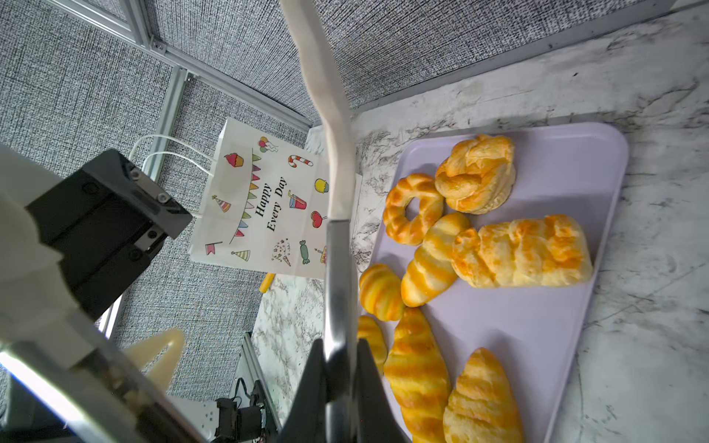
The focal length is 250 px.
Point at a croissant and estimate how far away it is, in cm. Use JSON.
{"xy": [414, 366], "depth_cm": 28.0}
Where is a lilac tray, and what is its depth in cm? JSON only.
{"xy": [569, 159], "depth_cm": 24.1}
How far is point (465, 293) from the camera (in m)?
0.294
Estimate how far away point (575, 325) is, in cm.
21.2
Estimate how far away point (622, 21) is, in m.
0.247
